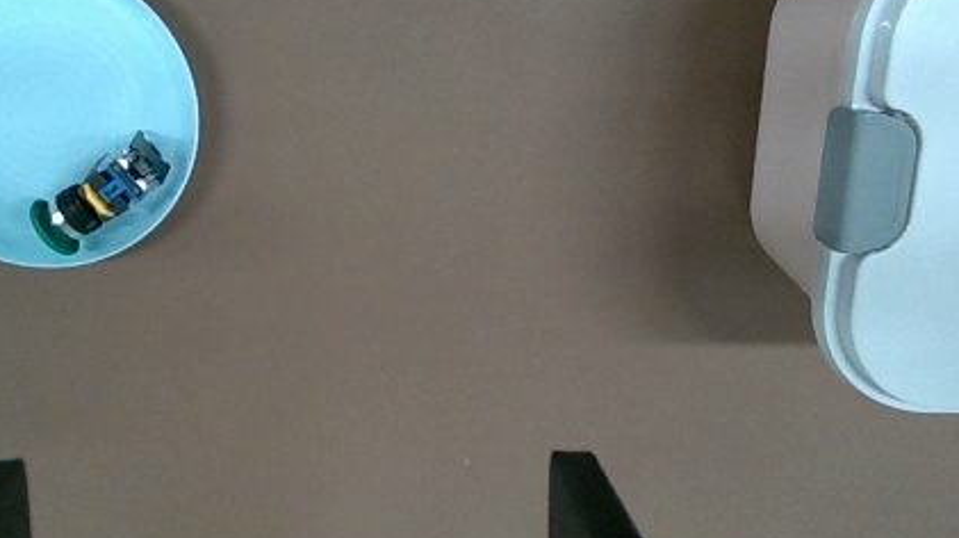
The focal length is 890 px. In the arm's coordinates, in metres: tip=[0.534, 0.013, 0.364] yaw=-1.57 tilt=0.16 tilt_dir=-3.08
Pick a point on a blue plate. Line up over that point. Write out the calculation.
Blue plate: at (21, 71)
Where the gripper would land: (325, 87)
Gap right in the image ~ -0.179 m
Gap up in the image ~ 0.014 m
Image right, in the arm's axes = (cos(yaw), sin(yaw)) = (cos(-1.57), sin(-1.57)) = (0.001, -1.000)
Image up, in the arm's axes = (-sin(yaw), cos(yaw)) = (1.000, 0.001)
Move = gap right * image right + gap up * image up = -0.179 * (0.001, -1.000) + 0.014 * (1.000, 0.001) = (0.014, 0.179) m
Goal = tip + move = (0.534, 0.013) + (0.014, 0.179) = (0.548, 0.192) m
Length of the move = sqrt(0.014**2 + 0.179**2) = 0.180 m
Already lined up (within 0.02 m)? 0.180 >= 0.02, so no
